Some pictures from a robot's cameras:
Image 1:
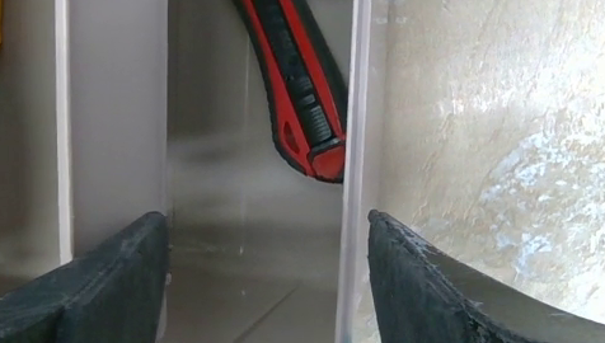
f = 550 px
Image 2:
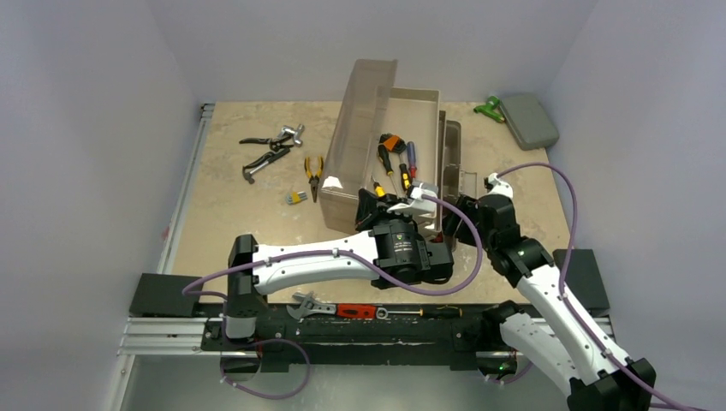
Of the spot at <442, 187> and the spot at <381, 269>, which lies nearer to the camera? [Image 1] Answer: the spot at <381, 269>
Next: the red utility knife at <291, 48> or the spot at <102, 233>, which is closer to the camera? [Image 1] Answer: the spot at <102, 233>
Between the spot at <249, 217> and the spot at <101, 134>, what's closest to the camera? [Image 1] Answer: the spot at <101, 134>
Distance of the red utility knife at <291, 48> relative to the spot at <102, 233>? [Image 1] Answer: about 149 mm
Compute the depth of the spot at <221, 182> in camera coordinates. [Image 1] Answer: about 297 mm
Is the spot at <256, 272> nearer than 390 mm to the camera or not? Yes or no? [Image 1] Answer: yes
